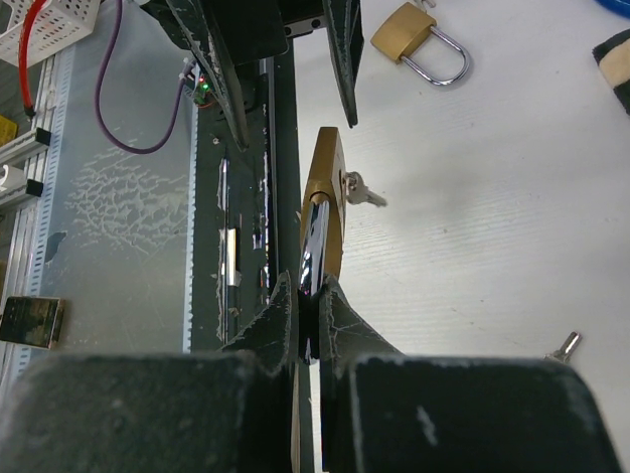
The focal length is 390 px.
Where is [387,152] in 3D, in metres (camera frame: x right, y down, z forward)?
(0.076, -0.087, 0.408)

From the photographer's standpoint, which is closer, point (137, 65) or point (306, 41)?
point (306, 41)

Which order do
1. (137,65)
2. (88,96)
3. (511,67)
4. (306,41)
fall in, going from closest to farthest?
1. (511,67)
2. (306,41)
3. (137,65)
4. (88,96)

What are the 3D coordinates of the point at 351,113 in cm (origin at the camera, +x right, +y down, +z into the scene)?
(2.0, -6.8, 21.8)

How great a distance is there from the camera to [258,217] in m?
0.47

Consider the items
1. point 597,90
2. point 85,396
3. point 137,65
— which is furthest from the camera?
point 137,65

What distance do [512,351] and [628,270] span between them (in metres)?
0.10

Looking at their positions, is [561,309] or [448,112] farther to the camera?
[448,112]

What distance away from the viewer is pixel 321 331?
0.09 m

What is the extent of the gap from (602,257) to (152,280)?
1.640 feet

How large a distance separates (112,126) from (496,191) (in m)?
0.61

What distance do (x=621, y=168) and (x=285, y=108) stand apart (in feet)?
1.16

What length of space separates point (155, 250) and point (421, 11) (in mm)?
438

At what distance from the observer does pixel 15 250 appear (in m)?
0.73

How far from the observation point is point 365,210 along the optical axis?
15.97 inches

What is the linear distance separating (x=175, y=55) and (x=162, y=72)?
0.113ft

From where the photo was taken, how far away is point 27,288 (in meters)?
0.68

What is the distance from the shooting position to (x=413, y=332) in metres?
0.35

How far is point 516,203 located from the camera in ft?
1.11

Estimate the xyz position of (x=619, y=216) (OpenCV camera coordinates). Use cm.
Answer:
(23.6, -1.5, 30.0)

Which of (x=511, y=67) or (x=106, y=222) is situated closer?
(x=511, y=67)

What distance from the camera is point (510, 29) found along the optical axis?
0.38 metres

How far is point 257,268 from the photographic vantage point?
45.3 centimetres
